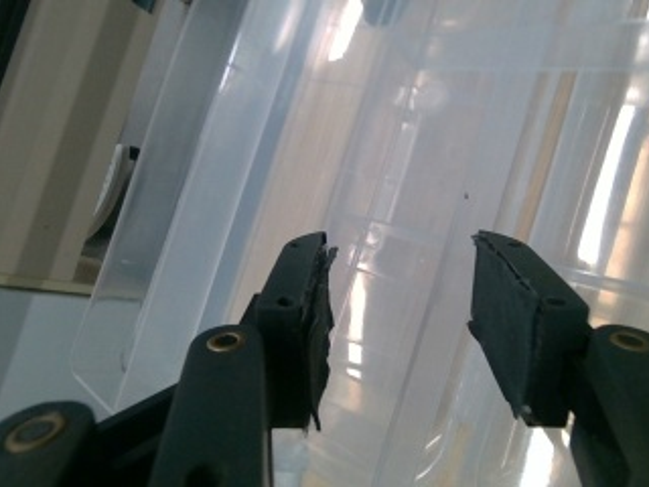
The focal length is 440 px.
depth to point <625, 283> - 240 millimetres
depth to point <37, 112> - 1124 millimetres
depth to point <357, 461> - 322 millimetres
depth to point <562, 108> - 281 millimetres
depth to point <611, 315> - 241 millimetres
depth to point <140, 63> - 1282 millimetres
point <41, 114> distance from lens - 1131 millimetres
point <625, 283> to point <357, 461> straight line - 219 millimetres
